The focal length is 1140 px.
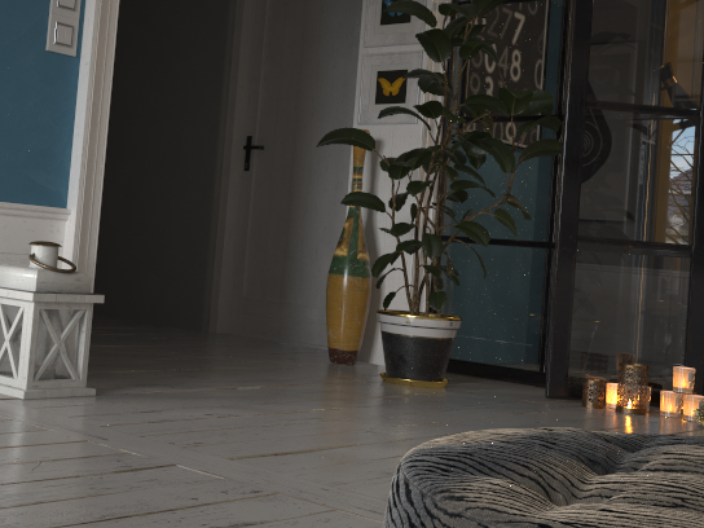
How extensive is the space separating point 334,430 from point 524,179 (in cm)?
229

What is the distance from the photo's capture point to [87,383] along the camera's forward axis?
3905mm

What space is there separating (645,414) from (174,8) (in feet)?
13.0

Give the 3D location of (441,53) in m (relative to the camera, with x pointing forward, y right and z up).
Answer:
(4.98, 0.39, 0.91)

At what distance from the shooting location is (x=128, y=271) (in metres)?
7.15

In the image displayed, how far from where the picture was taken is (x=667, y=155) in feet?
15.8

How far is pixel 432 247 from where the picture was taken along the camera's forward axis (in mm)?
4761

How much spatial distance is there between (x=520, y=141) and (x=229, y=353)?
5.57 ft

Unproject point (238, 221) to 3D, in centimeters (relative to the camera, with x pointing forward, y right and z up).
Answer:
(674, -67, 25)

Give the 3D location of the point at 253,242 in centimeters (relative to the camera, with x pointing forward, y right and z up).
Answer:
(668, -58, 12)

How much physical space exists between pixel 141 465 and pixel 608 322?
2.66m

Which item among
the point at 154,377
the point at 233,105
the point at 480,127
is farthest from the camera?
the point at 233,105

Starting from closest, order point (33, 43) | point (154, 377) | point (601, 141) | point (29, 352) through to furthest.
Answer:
point (29, 352)
point (33, 43)
point (154, 377)
point (601, 141)

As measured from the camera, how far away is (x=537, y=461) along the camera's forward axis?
103 cm

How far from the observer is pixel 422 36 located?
4922 mm

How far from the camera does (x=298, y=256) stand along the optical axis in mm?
6470

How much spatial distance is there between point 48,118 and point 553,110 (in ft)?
8.04

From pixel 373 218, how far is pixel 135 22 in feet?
8.28

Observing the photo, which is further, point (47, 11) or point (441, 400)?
point (441, 400)

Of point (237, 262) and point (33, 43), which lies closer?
point (33, 43)

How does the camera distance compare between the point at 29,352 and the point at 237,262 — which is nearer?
the point at 29,352

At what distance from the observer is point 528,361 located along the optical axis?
5.33m

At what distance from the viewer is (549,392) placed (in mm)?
4744
